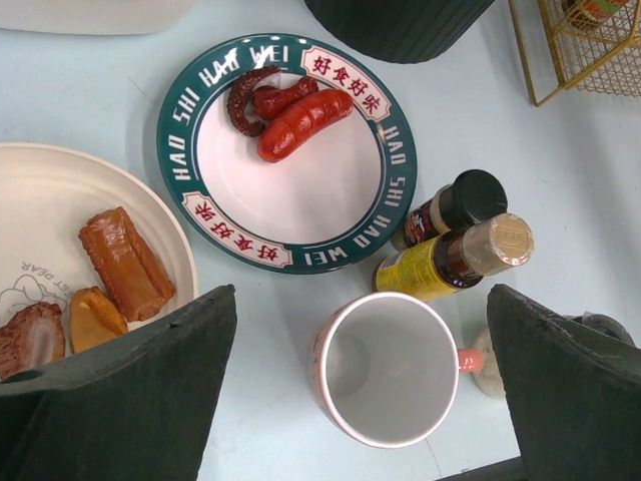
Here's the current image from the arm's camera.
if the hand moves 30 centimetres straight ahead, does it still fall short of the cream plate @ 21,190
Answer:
no
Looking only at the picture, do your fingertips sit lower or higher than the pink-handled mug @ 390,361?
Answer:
higher
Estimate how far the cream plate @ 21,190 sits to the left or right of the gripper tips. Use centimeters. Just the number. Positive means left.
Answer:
21.9
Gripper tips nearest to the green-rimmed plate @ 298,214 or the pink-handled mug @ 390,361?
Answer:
pink-handled mug
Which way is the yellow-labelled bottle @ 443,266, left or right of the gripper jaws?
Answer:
right
